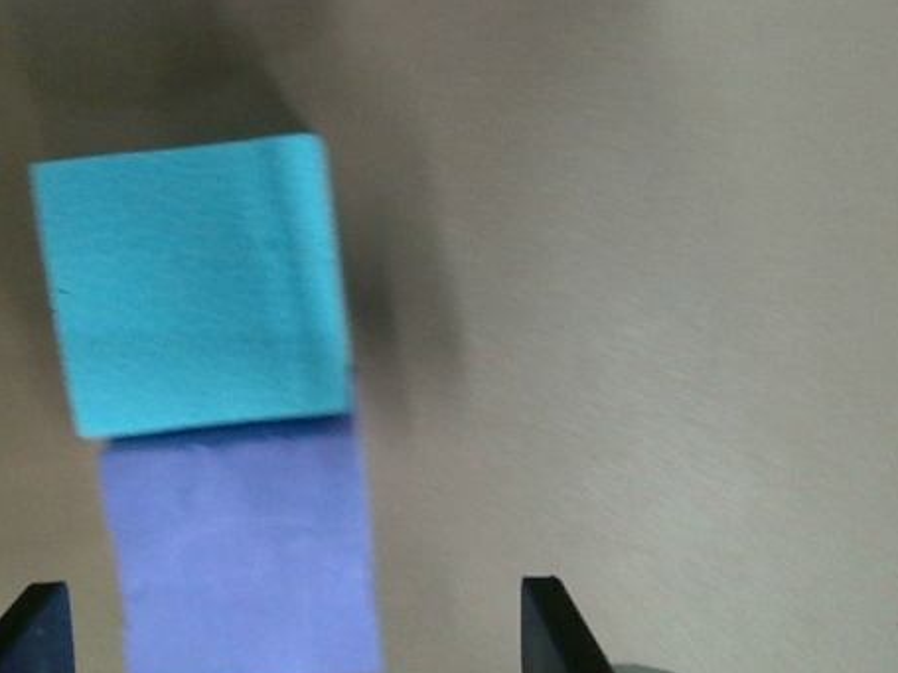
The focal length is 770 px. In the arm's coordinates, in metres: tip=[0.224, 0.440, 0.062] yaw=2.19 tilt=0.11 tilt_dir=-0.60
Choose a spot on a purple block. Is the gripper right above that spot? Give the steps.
Purple block: pixel (239, 555)
Where the gripper would land: (304, 570)
Error right in the image ~ -0.015 m
Error up in the image ~ 0.003 m
Image right, in the arm's axes = (cos(yaw), sin(yaw)) = (cos(2.19), sin(2.19)) = (-0.580, 0.814)
Image up, in the arm's axes = (-sin(yaw), cos(yaw)) = (-0.814, -0.580)
Move = error right * image right + error up * image up = -0.015 * (-0.580, 0.814) + 0.003 * (-0.814, -0.580) = (0.006, -0.014) m
Target = tip + move = (0.224, 0.440) + (0.006, -0.014) = (0.230, 0.426) m
Distance to move = sqrt(0.006**2 + (-0.014)**2) = 0.015 m
Lined up (within 0.02 m)? 0.015 < 0.02, so yes
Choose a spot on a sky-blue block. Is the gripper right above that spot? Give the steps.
Sky-blue block: pixel (196, 285)
Where the gripper would land: (304, 570)
Error right in the image ~ -0.021 m
Error up in the image ~ 0.065 m
Image right, in the arm's axes = (cos(yaw), sin(yaw)) = (cos(2.19), sin(2.19)) = (-0.580, 0.814)
Image up, in the arm's axes = (-sin(yaw), cos(yaw)) = (-0.814, -0.580)
Move = error right * image right + error up * image up = -0.021 * (-0.580, 0.814) + 0.065 * (-0.814, -0.580) = (-0.041, -0.055) m
Target = tip + move = (0.224, 0.440) + (-0.041, -0.055) = (0.183, 0.385) m
Distance to move = sqrt((-0.041)**2 + (-0.055)**2) = 0.069 m
Lined up (within 0.02 m)? 0.069 >= 0.02, so no
